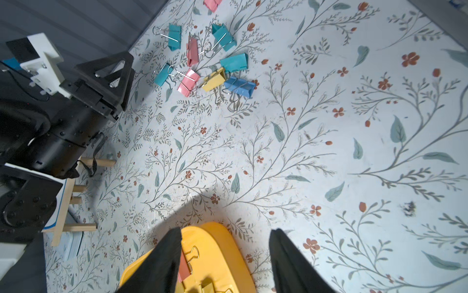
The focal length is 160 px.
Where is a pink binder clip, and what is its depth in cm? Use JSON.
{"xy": [187, 84], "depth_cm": 34.9}
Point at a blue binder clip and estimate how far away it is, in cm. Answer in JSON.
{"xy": [234, 63], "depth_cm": 30.3}
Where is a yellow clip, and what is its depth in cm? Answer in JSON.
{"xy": [213, 80], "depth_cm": 31.0}
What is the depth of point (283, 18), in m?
0.282
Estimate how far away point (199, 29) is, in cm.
36.6
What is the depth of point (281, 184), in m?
0.259
